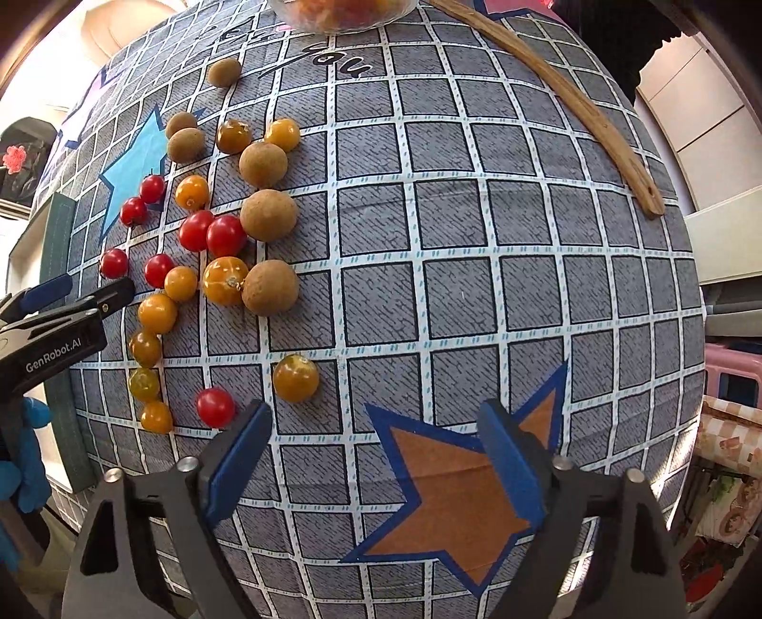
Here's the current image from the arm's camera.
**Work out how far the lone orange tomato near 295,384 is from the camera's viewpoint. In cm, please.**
About 12.6cm

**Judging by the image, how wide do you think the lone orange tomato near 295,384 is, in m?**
About 0.022m

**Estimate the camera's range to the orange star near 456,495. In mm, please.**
About 134mm

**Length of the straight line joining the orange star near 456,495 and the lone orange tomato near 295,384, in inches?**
About 4.0in

